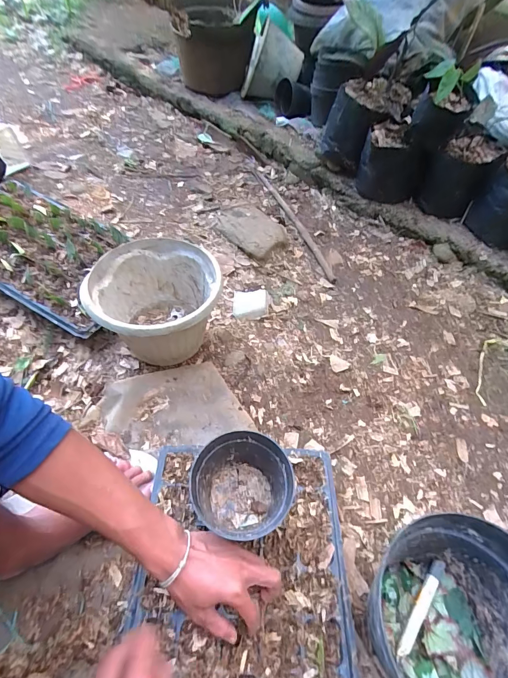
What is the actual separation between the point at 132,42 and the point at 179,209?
72.56 inches

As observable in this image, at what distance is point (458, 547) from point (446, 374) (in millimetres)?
378

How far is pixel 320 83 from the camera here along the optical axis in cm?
113.3

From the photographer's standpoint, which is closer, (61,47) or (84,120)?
(84,120)

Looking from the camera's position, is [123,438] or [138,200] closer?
[123,438]

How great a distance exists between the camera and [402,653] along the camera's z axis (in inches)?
17.70

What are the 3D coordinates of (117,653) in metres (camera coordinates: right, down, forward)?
(-0.132, 0.303, 0.335)

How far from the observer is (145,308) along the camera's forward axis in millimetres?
753

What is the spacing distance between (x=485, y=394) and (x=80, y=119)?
66.12 inches

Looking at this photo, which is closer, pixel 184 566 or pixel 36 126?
pixel 184 566

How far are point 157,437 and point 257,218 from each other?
2.130ft

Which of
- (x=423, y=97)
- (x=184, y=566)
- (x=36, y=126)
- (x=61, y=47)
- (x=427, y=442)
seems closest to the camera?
(x=184, y=566)

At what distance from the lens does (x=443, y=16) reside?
3.320 ft

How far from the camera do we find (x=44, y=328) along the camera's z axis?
742 millimetres

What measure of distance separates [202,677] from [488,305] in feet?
3.026

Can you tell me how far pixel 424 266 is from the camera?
0.934 metres

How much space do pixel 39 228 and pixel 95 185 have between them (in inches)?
13.29

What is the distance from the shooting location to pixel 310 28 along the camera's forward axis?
1.369 m

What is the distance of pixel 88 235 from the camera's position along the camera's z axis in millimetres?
839

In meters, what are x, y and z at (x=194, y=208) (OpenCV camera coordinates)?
(-0.178, -0.389, 1.036)

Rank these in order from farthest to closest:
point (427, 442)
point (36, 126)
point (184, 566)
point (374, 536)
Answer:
point (36, 126) > point (427, 442) > point (374, 536) > point (184, 566)

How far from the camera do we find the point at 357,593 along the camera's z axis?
50.2cm

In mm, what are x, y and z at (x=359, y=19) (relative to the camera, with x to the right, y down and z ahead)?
(273, -825, 897)
